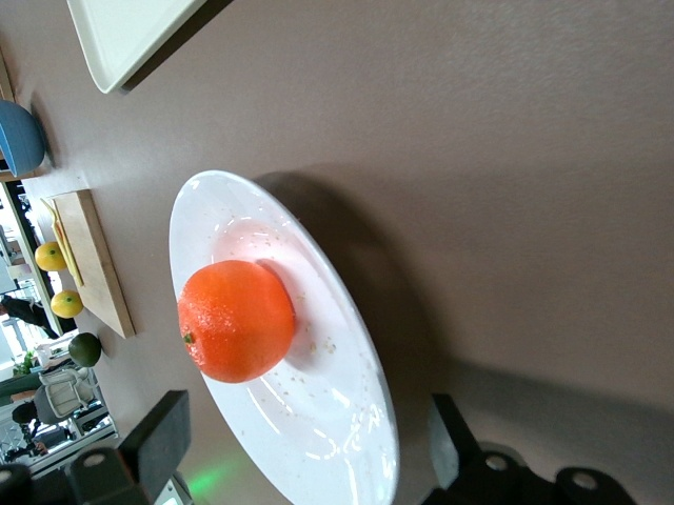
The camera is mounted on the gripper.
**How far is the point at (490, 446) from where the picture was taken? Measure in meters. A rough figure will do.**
About 0.18 meters from the camera.

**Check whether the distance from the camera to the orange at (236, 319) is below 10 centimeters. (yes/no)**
no

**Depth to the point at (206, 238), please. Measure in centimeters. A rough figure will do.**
28 centimeters.

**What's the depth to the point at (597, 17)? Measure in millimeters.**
It's about 109 millimeters away.

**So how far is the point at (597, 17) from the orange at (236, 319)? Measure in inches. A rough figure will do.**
8 inches

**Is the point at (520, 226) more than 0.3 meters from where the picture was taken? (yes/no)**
no

